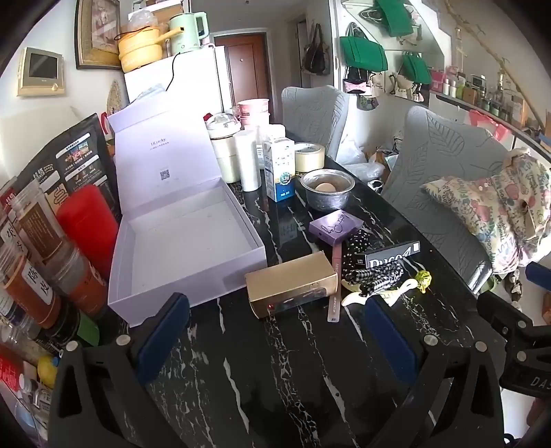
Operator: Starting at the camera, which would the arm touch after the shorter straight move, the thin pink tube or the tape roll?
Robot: the thin pink tube
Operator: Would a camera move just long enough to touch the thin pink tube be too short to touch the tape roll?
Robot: yes
